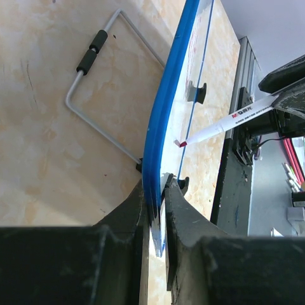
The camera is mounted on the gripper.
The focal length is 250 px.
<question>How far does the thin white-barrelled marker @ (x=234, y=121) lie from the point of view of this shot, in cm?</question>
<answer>About 18.6 cm.</answer>
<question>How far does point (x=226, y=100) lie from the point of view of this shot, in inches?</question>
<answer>About 20.3 in.</answer>
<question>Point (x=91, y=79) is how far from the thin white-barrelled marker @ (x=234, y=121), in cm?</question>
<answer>About 14.1 cm.</answer>
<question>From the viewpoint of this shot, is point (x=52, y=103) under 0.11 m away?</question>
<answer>No.</answer>
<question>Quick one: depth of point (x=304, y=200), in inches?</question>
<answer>About 29.9 in.</answer>
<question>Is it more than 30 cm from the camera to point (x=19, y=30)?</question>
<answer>No.</answer>
